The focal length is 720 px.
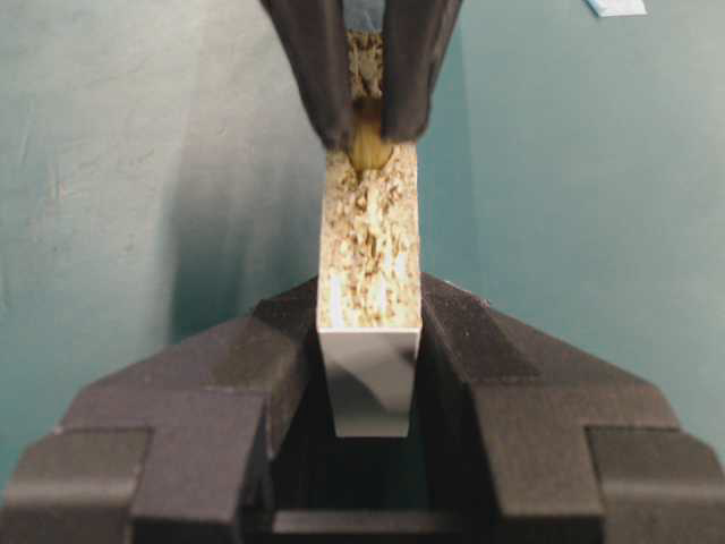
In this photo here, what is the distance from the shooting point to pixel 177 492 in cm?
7.1

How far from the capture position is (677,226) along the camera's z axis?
0.174 meters

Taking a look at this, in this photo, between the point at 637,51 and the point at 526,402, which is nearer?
the point at 526,402

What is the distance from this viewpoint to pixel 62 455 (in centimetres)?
7.5

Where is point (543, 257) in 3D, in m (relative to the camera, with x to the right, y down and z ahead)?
(0.045, -0.002, 0.166)

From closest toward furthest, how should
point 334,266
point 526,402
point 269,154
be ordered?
1. point 526,402
2. point 334,266
3. point 269,154

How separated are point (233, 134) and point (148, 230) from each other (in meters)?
0.035

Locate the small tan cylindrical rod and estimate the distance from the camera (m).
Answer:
(368, 146), 0.134 m

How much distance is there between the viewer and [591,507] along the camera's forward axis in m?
0.067

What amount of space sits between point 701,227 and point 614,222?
0.022 meters

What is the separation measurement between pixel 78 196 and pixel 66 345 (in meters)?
0.039

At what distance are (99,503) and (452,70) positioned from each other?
15.8 centimetres

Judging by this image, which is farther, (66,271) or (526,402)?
(66,271)

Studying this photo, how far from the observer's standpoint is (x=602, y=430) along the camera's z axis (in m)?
0.076

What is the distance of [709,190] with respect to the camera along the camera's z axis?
18.0 centimetres

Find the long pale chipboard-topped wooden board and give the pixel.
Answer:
(370, 266)

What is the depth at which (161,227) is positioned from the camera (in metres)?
0.169

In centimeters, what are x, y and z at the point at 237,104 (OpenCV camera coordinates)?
(-2.9, -4.3, 19.0)

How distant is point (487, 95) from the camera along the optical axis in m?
0.193
